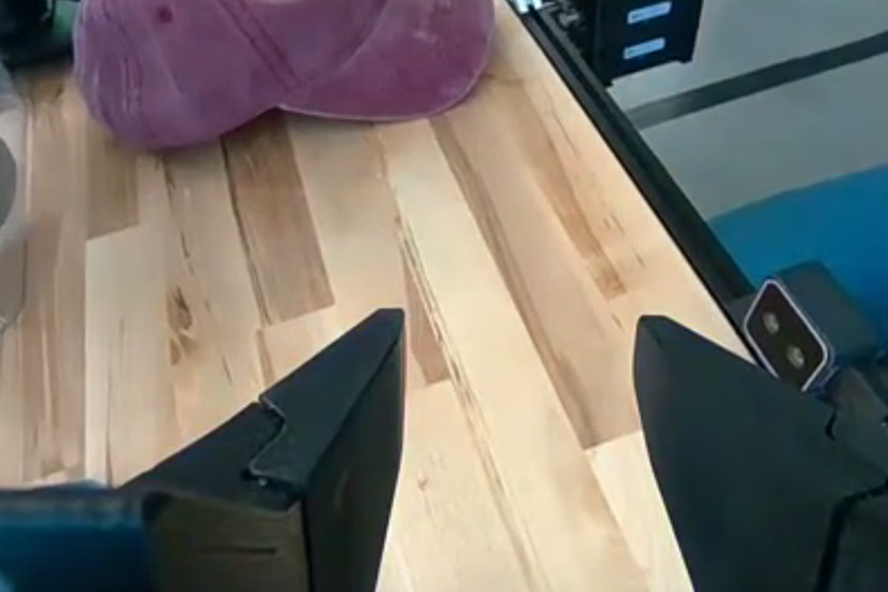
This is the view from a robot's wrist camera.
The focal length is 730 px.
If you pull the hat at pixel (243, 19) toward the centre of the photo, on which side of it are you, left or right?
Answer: Right
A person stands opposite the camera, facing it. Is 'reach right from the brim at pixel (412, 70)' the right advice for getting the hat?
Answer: Yes
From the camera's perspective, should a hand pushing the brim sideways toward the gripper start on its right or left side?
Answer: Left
